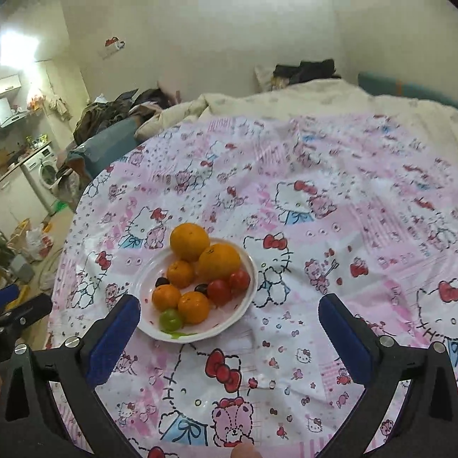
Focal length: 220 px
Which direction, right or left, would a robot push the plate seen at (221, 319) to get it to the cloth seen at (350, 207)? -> Right.
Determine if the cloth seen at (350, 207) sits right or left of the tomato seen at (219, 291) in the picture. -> Right.
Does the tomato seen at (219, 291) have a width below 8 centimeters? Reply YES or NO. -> YES.
